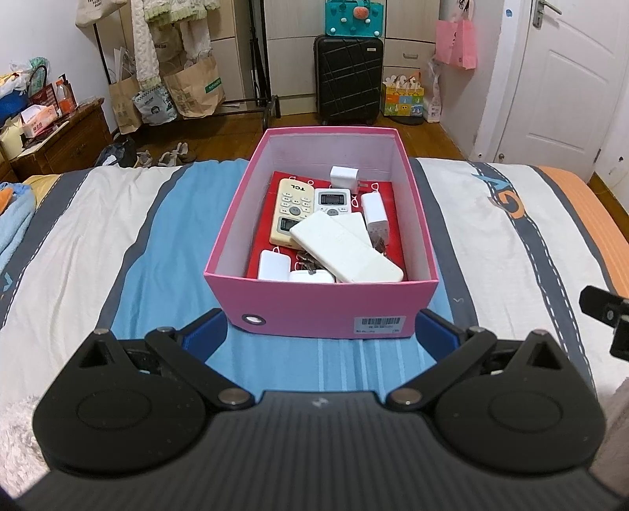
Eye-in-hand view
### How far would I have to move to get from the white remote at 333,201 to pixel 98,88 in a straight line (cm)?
168.5 centimetres

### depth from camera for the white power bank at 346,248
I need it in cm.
33.5 centimetres

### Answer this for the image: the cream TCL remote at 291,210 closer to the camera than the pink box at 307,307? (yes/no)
no

